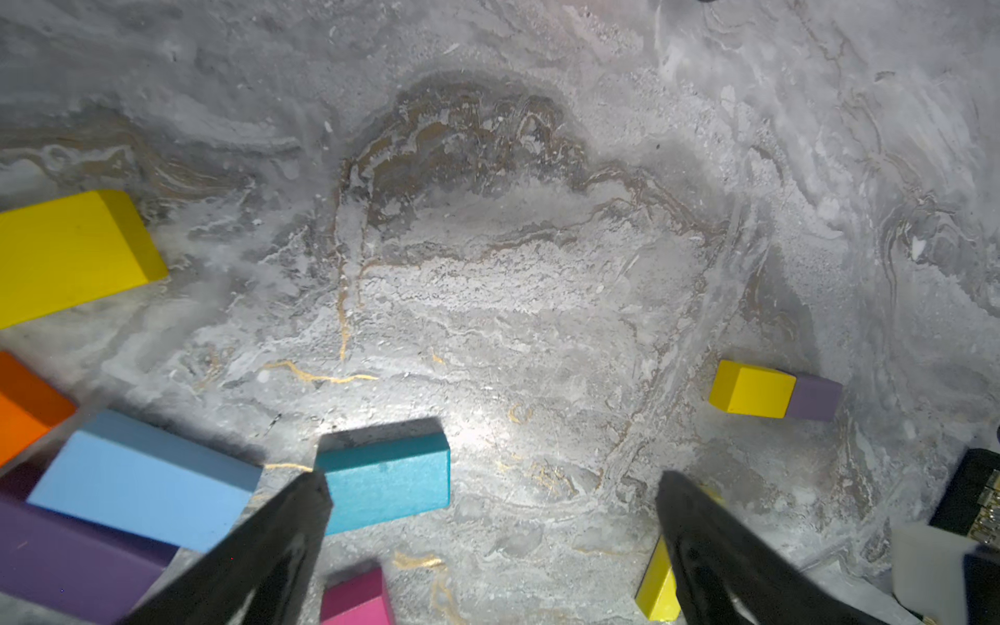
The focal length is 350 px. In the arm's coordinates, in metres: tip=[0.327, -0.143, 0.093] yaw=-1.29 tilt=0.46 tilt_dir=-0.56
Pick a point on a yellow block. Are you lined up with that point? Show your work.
Yellow block: pixel (78, 252)
Spot straight below the gripper: (434, 378)
Error right in the picture ≈ -0.113 m
Error up in the picture ≈ 0.060 m
Picture right, in the arm's axes = (cos(yaw), sin(yaw)) = (cos(-1.29), sin(-1.29)) = (0.277, -0.961)
Picture up, in the arm's axes = (-sin(yaw), cos(yaw)) = (0.961, 0.277)
Move = error right × picture right + error up × picture up = -0.113 × (0.277, -0.961) + 0.060 × (0.961, 0.277) = (0.026, 0.125) m
Goal = tip + move = (0.327, -0.143) + (0.026, 0.125) = (0.353, -0.018) m
Distance to move = √(0.026² + 0.125²) = 0.128 m
Lined up (within 0.02 m)? 0.128 ≥ 0.02, so no
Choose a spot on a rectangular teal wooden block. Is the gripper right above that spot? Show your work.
Rectangular teal wooden block: pixel (387, 480)
Spot straight below the gripper: (434, 378)
Error right in the picture ≈ -0.025 m
Error up in the picture ≈ -0.037 m
Picture right, in the arm's axes = (cos(yaw), sin(yaw)) = (cos(-1.29), sin(-1.29)) = (0.277, -0.961)
Picture up, in the arm's axes = (-sin(yaw), cos(yaw)) = (0.961, 0.277)
Move = error right × picture right + error up × picture up = -0.025 × (0.277, -0.961) + (-0.037) × (0.961, 0.277) = (-0.042, 0.014) m
Goal = tip + move = (0.327, -0.143) + (-0.042, 0.014) = (0.285, -0.129) m
Distance to move = √((-0.042)² + 0.014²) = 0.044 m
Lined up (within 0.02 m)? 0.044 ≥ 0.02, so no
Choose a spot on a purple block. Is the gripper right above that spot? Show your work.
Purple block: pixel (817, 391)
Spot straight below the gripper: (434, 378)
Error right in the picture ≈ 0.277 m
Error up in the picture ≈ -0.042 m
Picture right, in the arm's axes = (cos(yaw), sin(yaw)) = (cos(-1.29), sin(-1.29)) = (0.277, -0.961)
Picture up, in the arm's axes = (-sin(yaw), cos(yaw)) = (0.961, 0.277)
Move = error right × picture right + error up × picture up = 0.277 × (0.277, -0.961) + (-0.042) × (0.961, 0.277) = (0.036, -0.278) m
Goal = tip + move = (0.327, -0.143) + (0.036, -0.278) = (0.363, -0.421) m
Distance to move = √(0.036² + (-0.278)²) = 0.280 m
Lined up (within 0.02 m)? 0.280 ≥ 0.02, so no
